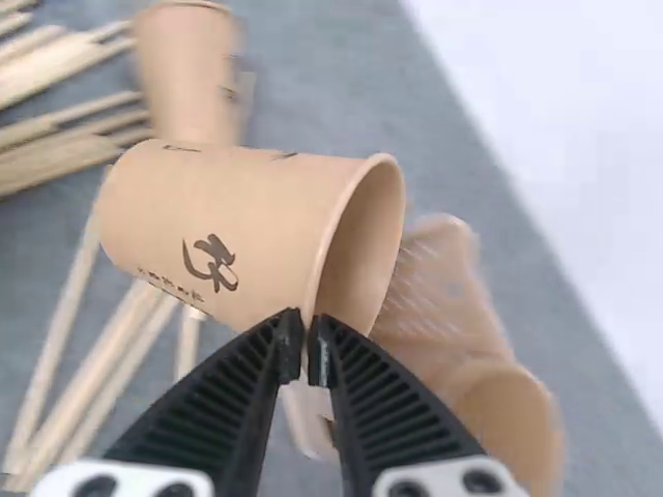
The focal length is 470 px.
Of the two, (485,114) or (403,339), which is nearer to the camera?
(403,339)

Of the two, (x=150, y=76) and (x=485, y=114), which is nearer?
(x=150, y=76)

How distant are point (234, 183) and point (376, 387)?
83mm

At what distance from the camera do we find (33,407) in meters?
0.277

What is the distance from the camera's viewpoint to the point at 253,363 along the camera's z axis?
0.109m

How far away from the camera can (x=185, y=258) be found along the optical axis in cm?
15.6

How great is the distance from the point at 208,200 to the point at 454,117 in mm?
373

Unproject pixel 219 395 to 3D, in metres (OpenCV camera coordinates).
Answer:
(-0.025, 0.030, 0.095)

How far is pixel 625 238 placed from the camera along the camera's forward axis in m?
0.430

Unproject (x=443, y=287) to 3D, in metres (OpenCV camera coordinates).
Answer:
(0.059, 0.022, 0.271)

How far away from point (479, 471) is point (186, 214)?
11.7 centimetres

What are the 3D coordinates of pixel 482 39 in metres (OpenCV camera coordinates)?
(0.126, -0.188, 0.421)

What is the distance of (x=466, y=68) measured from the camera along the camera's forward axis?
449 mm

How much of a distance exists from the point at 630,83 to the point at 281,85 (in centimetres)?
27.1

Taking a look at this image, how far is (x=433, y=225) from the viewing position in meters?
0.244

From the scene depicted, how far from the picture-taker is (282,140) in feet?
1.243

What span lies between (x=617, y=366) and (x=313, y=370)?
1.709 ft

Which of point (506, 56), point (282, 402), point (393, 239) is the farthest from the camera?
point (506, 56)

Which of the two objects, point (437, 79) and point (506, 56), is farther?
point (437, 79)

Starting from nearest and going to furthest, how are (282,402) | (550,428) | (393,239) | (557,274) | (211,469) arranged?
(211,469), (393,239), (550,428), (282,402), (557,274)

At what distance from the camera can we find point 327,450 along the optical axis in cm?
29.6

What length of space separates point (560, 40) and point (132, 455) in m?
0.414

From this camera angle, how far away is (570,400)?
487 millimetres
